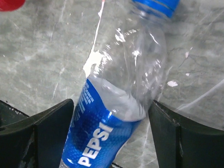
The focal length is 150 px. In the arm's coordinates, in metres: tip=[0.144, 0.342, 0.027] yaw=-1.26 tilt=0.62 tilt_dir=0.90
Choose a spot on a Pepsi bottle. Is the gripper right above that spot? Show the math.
Pepsi bottle: pixel (105, 133)
Going straight down, the gripper lands at: (110, 102)
Offset right in the image ≈ 0.011 m, ignoring height (the point only appears left of the landing spot because of the viewpoint)
Offset up in the image ≈ -0.009 m
Image right, in the arm's axes = (cos(yaw), sin(yaw)) = (cos(-1.26), sin(-1.26)) = (0.306, -0.952)
Image up, in the arm's axes = (-sin(yaw), cos(yaw)) = (0.952, 0.306)
Move = offset right × image right + offset up × image up = 0.011 × (0.306, -0.952) + (-0.009) × (0.952, 0.306) = (-0.005, -0.013) m
Goal = tip + move = (0.144, 0.342) + (-0.005, -0.013) = (0.139, 0.329) m
Distance to move = √((-0.005)² + (-0.013)²) = 0.014 m
Lined up (within 0.02 m)? 0.014 < 0.02, so yes
